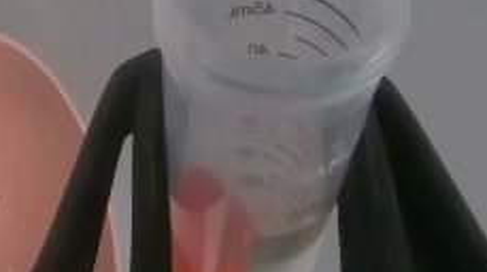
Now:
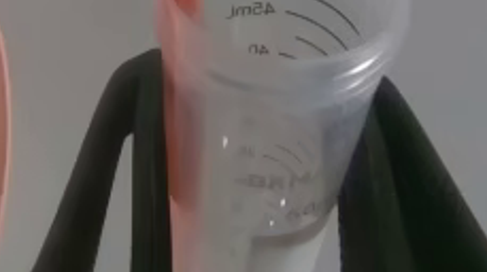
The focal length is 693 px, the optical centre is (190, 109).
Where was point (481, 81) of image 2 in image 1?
out of view
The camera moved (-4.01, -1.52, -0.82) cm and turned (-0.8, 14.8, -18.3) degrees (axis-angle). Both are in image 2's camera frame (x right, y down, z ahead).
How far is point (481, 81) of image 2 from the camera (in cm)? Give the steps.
In image 1: out of view, so can't triangulate
Depth by eye ≈ 29.9 cm
